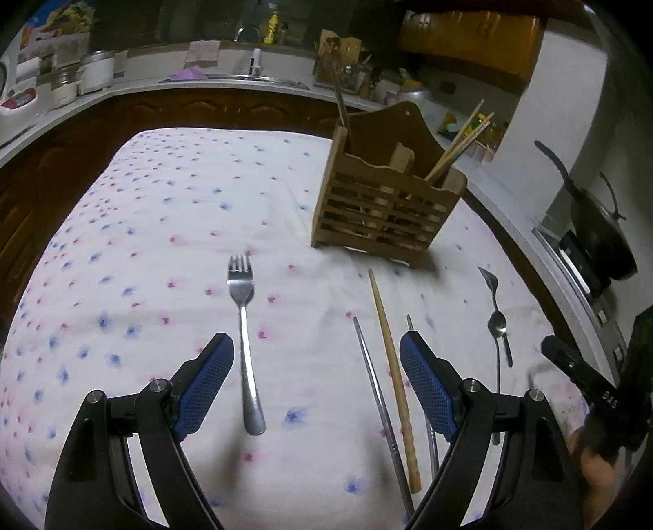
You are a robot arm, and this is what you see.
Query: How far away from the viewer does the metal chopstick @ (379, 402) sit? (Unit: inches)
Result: about 7.1 inches
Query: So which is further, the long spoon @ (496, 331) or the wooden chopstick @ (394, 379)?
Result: the long spoon
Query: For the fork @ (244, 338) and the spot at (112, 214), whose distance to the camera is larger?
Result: the spot at (112, 214)
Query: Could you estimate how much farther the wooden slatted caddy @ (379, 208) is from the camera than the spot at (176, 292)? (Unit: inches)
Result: about 2.0 inches
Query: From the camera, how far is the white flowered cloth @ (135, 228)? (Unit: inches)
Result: about 9.5 inches
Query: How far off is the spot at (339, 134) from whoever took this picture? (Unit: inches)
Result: about 8.4 inches
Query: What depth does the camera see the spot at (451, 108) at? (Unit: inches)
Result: about 47.1 inches
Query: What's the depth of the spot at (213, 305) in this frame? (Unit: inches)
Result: about 8.1 inches
